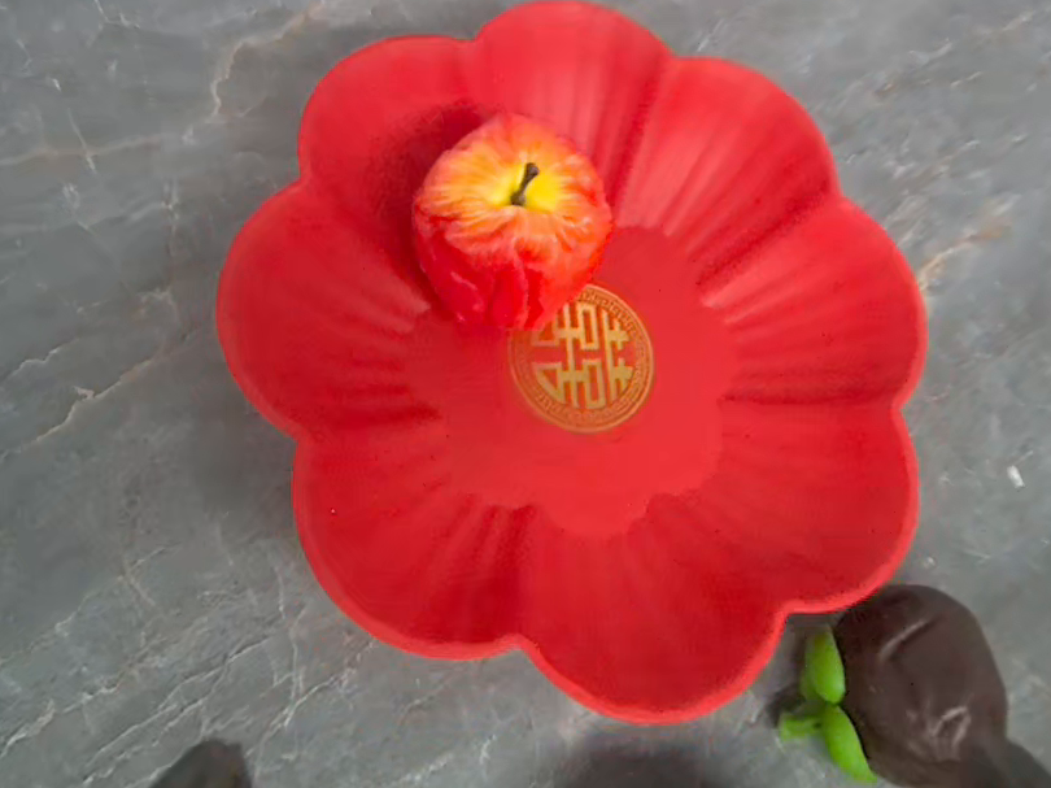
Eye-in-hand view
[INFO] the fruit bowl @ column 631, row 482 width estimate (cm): 24.6
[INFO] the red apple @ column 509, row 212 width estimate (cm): 6.9
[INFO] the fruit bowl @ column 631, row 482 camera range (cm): 33.3
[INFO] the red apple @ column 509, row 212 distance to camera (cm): 29.3
